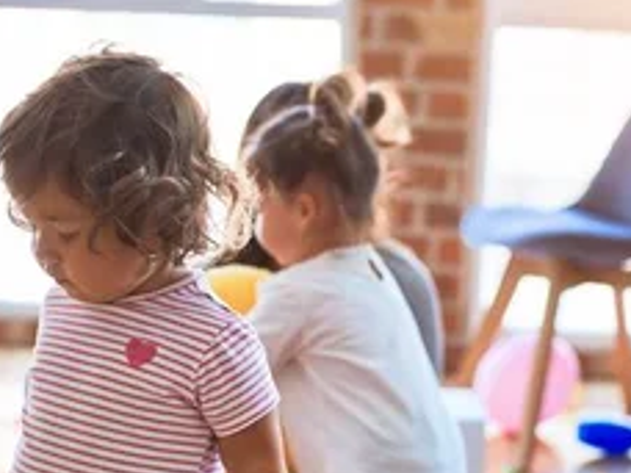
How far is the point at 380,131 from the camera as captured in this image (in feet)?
7.01

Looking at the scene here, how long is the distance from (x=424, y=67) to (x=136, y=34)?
78cm

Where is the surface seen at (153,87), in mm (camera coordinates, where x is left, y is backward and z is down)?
(140, -1374, -130)

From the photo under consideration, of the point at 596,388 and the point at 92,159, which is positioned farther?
the point at 596,388

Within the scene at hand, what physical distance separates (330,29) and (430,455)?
2.29m

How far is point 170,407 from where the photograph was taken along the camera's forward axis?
1.34 meters

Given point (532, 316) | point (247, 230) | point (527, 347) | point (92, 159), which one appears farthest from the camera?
point (532, 316)

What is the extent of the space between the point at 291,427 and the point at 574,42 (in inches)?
89.9

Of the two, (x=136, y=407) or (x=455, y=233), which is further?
(x=455, y=233)

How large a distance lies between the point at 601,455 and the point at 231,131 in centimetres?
142

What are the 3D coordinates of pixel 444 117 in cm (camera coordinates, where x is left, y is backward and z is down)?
(-32, -384, -30)

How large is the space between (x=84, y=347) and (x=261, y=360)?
0.51 feet

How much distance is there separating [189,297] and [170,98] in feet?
0.58

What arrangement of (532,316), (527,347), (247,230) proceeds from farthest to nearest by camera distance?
(532,316), (527,347), (247,230)

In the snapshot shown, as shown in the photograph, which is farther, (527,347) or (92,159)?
(527,347)

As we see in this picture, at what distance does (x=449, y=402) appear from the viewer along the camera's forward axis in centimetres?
262

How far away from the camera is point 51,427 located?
54.1 inches

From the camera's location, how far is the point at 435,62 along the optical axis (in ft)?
12.6

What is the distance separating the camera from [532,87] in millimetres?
3911

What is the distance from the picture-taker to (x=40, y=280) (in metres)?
4.23

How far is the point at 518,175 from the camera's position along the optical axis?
13.0 feet

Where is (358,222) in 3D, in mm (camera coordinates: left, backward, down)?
(-51, -1833, -16)

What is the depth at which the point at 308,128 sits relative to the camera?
1.81m
